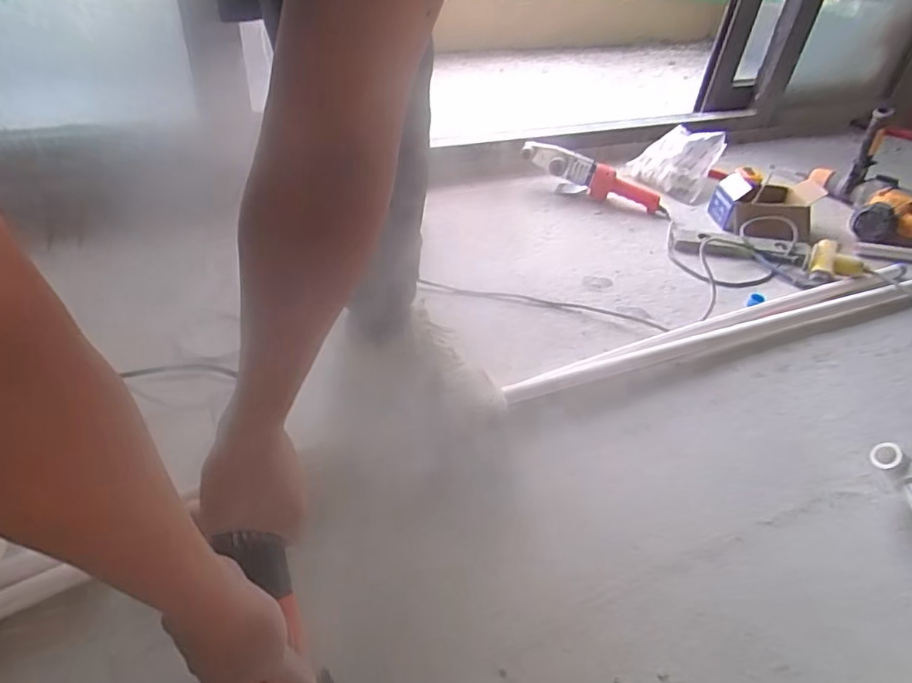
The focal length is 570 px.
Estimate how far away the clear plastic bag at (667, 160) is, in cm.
142.8
